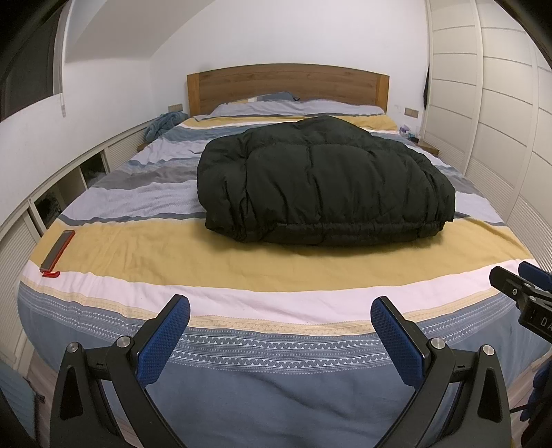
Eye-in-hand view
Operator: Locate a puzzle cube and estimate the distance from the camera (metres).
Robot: not found
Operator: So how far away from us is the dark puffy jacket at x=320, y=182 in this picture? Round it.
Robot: about 0.31 m
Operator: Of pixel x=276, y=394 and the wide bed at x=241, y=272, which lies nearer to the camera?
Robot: pixel x=276, y=394
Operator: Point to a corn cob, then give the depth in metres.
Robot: corn cob not visible
